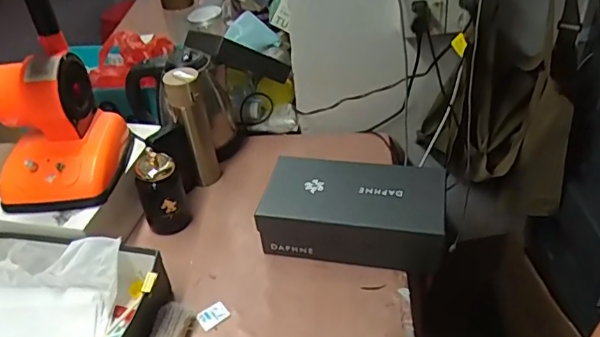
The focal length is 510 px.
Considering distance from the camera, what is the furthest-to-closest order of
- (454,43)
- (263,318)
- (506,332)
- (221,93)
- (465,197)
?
(506,332) → (465,197) → (221,93) → (454,43) → (263,318)

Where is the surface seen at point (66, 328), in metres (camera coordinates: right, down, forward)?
(-0.347, 0.238, 0.764)

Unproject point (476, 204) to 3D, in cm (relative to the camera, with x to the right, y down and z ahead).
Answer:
(40.3, 8.2, 117.7)

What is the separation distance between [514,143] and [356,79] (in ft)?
1.142

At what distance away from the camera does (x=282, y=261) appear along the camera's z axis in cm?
86.6

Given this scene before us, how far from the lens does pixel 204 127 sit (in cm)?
96.7

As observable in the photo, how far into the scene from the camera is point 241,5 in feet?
4.423

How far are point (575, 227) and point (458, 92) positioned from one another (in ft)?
1.548

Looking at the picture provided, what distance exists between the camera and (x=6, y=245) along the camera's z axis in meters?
0.832

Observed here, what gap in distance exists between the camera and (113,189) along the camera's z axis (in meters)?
0.878

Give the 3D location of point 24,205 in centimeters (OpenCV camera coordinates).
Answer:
(-44.6, 5.9, 83.3)

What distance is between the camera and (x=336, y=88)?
3.399ft

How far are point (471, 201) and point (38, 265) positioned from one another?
0.888 m

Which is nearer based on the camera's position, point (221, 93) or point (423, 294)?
point (221, 93)

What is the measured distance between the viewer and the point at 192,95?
90.7cm

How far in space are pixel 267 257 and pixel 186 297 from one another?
145mm

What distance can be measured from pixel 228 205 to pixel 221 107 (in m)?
0.227

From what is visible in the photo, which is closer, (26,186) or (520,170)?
(26,186)

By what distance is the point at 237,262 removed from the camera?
34.21 inches

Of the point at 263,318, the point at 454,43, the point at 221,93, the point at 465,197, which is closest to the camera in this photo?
the point at 263,318

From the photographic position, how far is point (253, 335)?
76.4 centimetres

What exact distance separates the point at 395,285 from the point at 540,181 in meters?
0.485

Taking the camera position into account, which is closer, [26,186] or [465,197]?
[26,186]
